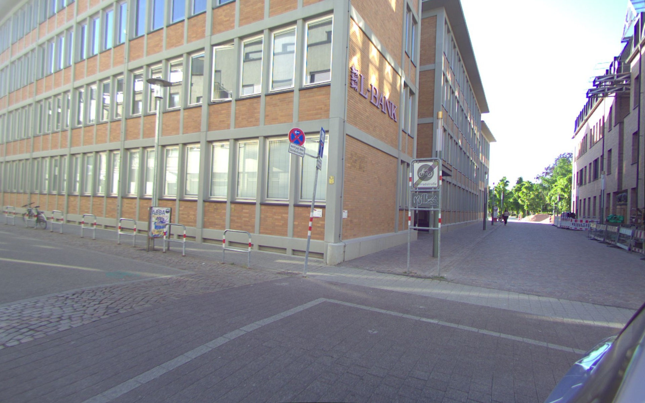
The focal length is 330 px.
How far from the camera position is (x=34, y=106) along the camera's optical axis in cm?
1954

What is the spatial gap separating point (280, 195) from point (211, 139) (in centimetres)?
339

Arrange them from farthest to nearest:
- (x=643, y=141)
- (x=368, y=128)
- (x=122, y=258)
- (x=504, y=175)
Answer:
1. (x=504, y=175)
2. (x=643, y=141)
3. (x=368, y=128)
4. (x=122, y=258)

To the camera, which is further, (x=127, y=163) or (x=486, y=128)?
(x=486, y=128)

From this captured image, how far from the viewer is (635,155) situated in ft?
77.9

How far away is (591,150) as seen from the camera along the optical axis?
1528 inches

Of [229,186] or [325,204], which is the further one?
[229,186]

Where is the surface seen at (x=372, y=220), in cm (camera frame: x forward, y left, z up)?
(1114, -180, -74)

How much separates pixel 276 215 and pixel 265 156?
5.92 feet

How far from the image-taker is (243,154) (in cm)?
1080

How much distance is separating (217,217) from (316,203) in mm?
3818

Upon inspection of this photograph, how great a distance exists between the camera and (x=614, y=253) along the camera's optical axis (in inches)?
503

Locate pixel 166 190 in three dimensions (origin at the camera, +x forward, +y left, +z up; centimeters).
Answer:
(1274, 579, 25)

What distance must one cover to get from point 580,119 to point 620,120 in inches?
874

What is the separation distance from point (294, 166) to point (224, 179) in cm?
287

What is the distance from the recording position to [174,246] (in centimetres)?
1060

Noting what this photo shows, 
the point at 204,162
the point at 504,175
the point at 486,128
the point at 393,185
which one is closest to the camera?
the point at 204,162

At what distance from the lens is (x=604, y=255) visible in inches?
469

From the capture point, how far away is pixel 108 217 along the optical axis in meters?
14.6

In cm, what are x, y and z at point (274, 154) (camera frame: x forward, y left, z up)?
(1017, 134, 126)

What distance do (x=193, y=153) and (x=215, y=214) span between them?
249 cm

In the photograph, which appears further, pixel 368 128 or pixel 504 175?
pixel 504 175

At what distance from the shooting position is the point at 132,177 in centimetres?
1400
